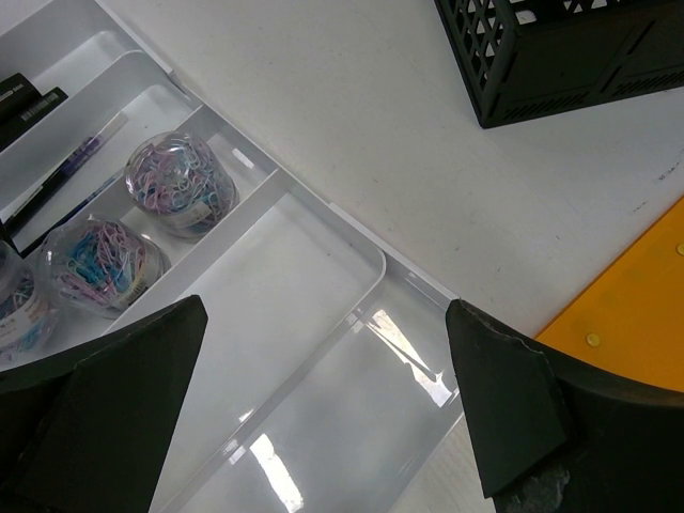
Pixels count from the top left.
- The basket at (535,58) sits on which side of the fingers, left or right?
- Right!
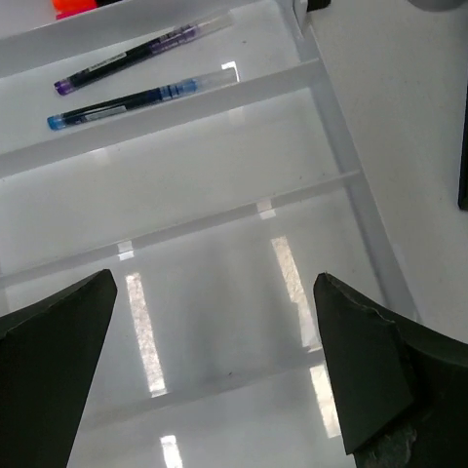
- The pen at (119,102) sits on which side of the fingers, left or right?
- Left!
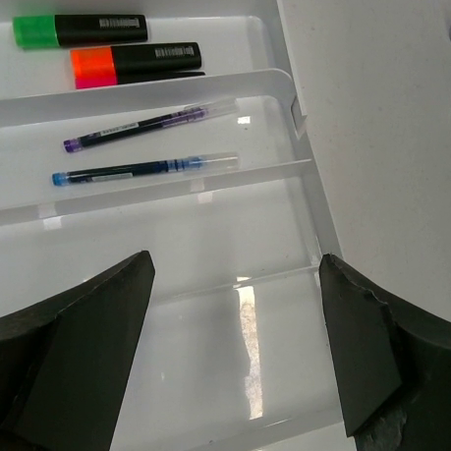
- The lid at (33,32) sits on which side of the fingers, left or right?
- Left!
